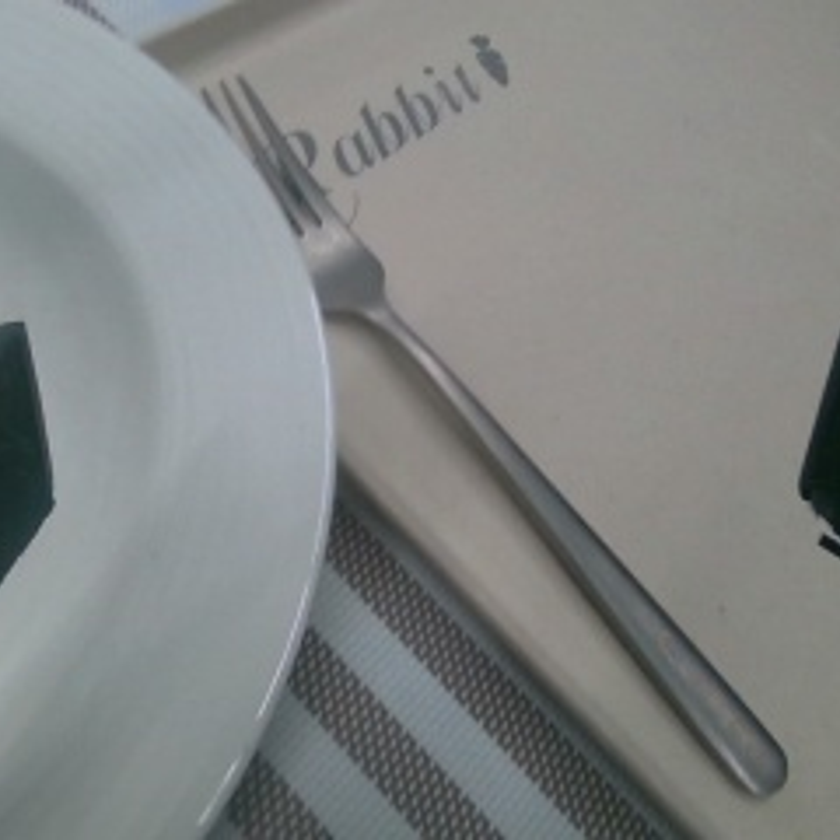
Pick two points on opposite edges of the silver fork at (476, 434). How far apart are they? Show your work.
Physical size ≈ 20.7 cm
Edges: (203, 93), (763, 792)
Apparent size = sqrt((763 - 203)^2 + (792 - 93)^2) = 896 px
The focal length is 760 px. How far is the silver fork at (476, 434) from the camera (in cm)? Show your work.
Depth = focal length * physical size / apparent size = 760 * 20.7 / 896 = 17.6 cm
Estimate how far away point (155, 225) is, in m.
0.147
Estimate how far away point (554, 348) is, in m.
0.187
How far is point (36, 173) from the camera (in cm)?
15.2
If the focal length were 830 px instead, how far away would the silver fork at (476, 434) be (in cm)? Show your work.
Depth = focal length * physical size / apparent size = 830 * 20.7 / 896 = 19.2 cm
